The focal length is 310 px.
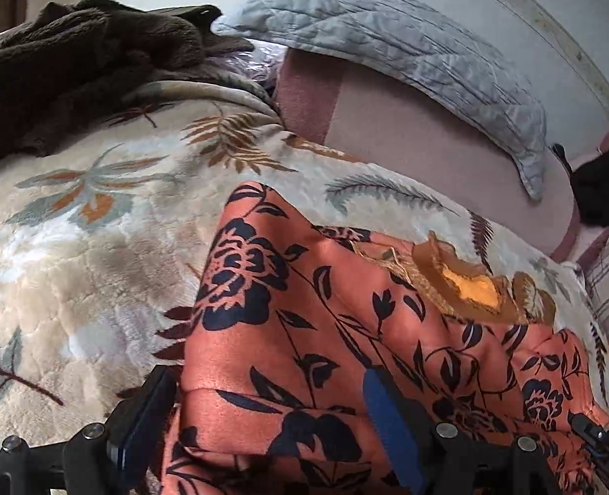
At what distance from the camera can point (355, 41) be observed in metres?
0.355

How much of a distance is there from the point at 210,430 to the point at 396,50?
18.64 inches

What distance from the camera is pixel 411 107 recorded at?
0.449 metres

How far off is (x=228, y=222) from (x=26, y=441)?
16.7 cm

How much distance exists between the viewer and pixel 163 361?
0.482 feet

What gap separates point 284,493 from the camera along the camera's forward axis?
115mm

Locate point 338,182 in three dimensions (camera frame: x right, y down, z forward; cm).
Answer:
(4.3, -8.1, 37.2)

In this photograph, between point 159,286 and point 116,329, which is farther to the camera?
point 159,286

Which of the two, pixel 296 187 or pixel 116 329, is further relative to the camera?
pixel 296 187

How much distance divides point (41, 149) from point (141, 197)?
0.170 m

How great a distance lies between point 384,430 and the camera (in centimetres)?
8.7

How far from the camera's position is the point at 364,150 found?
49.7cm

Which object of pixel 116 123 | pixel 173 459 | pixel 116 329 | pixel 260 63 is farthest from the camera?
pixel 260 63

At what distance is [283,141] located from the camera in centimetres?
40.3

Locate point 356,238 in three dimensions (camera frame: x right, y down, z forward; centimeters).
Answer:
(4.8, -0.9, 27.9)

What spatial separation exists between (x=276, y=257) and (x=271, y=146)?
268 millimetres

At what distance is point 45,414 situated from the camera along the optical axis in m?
0.093

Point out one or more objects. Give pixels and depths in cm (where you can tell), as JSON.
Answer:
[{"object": "orange floral garment", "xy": [293, 325]}, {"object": "dark brown throw", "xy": [35, 72]}, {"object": "grey quilted pillow", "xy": [393, 47], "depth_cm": 35.5}, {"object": "leaf-patterned blanket", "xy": [20, 266], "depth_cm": 13.9}]
